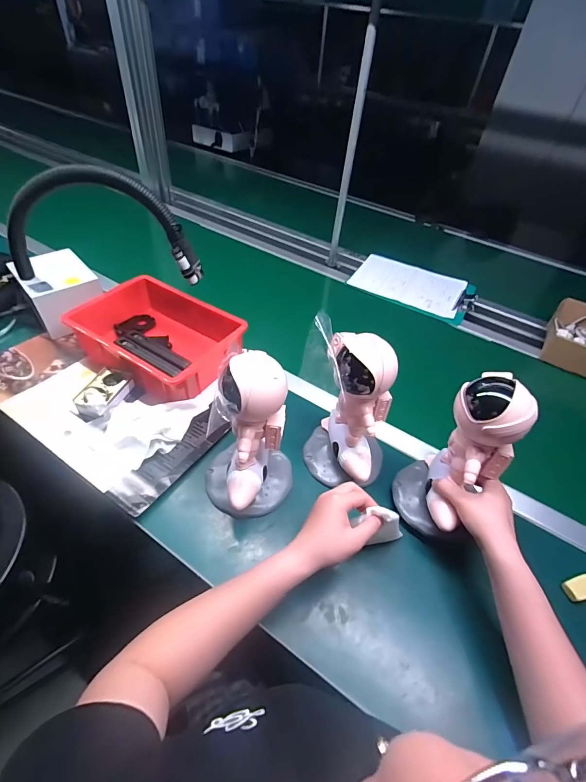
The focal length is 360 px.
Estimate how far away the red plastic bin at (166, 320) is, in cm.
73.4
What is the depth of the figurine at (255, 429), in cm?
48.6
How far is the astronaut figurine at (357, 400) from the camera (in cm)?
53.9
